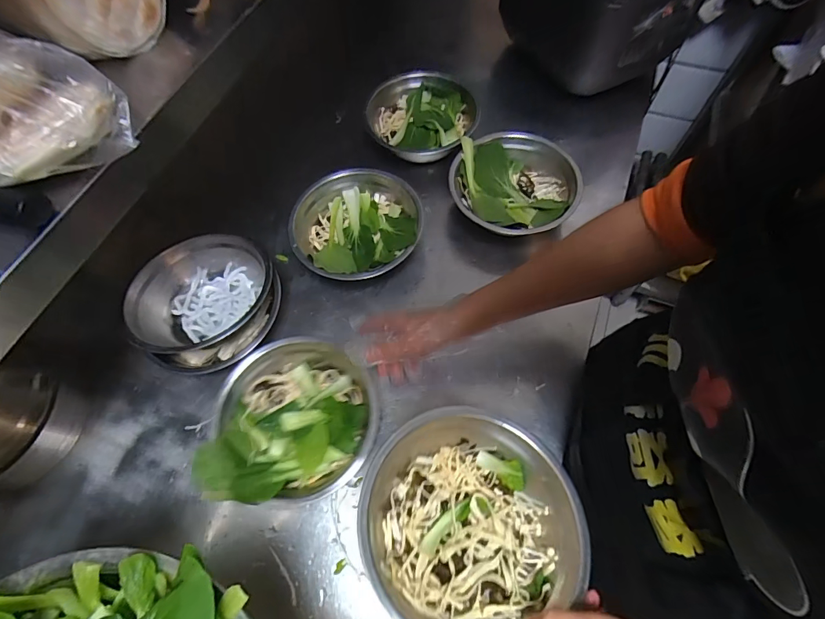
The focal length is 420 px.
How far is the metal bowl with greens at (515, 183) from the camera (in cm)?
64.7
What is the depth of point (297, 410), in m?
0.478
